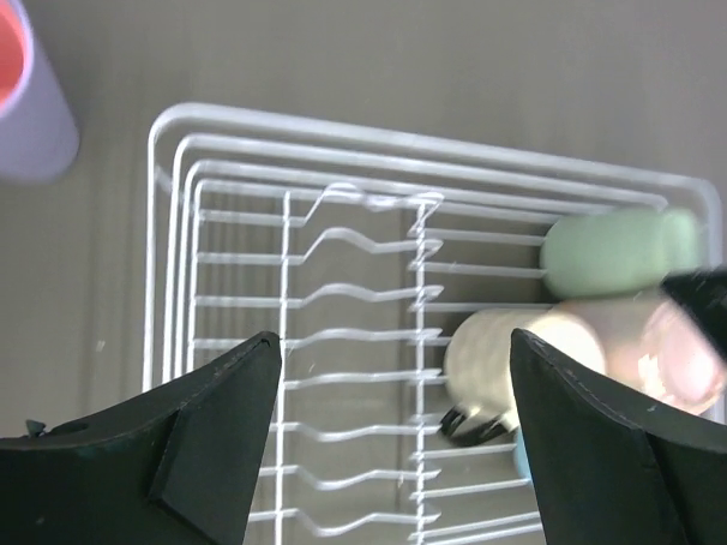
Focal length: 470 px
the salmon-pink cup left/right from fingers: Left: 184 mm
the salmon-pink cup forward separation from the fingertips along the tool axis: 130 mm
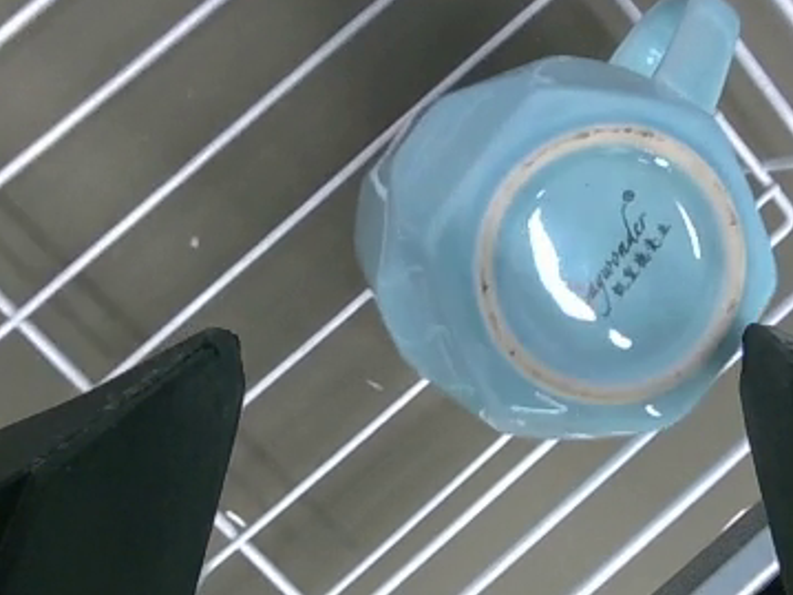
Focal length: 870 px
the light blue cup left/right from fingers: Right: 13 mm
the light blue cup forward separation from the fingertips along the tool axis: 8 mm
